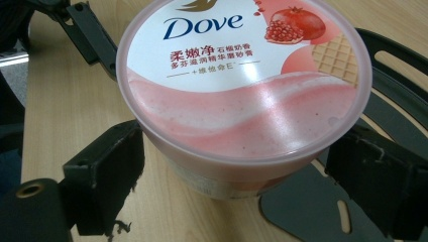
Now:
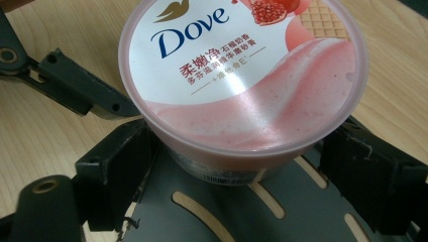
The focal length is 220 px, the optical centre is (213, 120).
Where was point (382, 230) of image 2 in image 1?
on the gripper
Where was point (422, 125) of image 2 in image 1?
out of view
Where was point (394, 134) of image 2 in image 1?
out of view
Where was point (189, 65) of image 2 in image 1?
moved
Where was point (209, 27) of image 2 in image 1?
moved
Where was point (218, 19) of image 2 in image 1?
moved
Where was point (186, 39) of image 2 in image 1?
moved
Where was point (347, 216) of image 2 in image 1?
out of view
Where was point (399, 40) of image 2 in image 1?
out of view
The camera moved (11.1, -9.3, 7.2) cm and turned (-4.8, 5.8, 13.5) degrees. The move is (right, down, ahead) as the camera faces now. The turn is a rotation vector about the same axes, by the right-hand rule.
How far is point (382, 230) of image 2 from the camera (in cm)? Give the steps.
In image 1: it moves with the camera, so can't triangulate
Estimated depth ≈ 6.6 cm
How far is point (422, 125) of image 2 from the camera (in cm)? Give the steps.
In image 1: out of view, so can't triangulate
Estimated depth ≈ 18.5 cm
